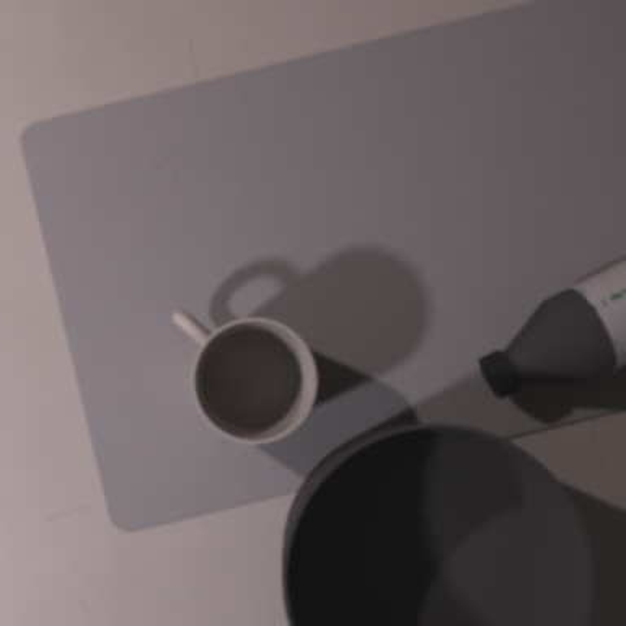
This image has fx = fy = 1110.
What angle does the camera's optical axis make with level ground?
84 deg.
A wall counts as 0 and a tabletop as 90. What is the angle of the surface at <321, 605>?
90 deg.
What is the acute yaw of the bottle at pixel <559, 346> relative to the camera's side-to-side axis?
26 deg.
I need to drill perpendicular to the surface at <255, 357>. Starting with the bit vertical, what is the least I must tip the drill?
0 deg.
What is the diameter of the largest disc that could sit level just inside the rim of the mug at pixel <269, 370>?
3 inches.
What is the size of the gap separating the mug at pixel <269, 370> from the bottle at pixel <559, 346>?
4 inches.
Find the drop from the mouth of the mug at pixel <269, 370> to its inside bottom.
3 inches.
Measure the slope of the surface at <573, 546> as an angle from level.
86 deg.
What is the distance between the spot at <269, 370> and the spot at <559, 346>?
7 inches.
